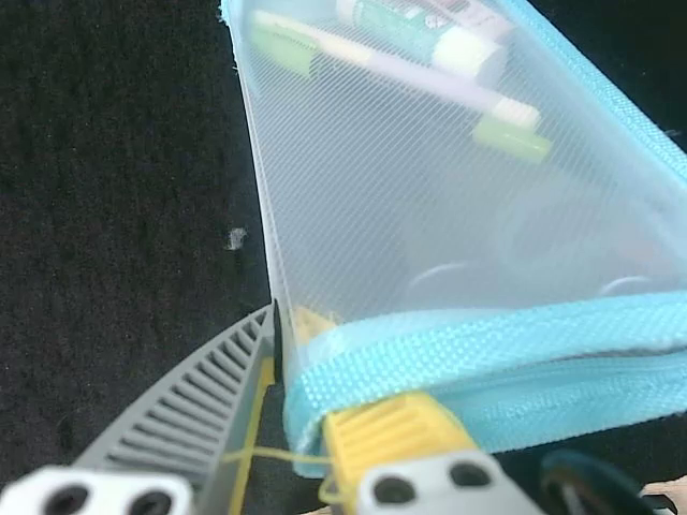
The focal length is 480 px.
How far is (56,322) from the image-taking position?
28.1 centimetres

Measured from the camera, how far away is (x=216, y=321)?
0.273m

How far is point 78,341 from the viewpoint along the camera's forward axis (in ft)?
0.918

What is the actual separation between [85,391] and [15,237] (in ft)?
0.320

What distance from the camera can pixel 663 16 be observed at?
258 millimetres

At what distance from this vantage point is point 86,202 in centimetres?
27.7

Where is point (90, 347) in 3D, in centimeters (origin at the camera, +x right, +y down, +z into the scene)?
(-14.4, 4.8, 27.9)

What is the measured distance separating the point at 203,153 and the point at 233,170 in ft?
0.063

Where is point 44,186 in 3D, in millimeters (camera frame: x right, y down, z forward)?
(-171, -44, 279)

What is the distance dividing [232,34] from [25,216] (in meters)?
0.158

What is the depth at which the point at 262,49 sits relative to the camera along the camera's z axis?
0.890 feet

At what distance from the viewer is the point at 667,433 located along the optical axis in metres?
0.257

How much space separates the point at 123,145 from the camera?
0.275m

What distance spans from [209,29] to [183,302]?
15.4 centimetres
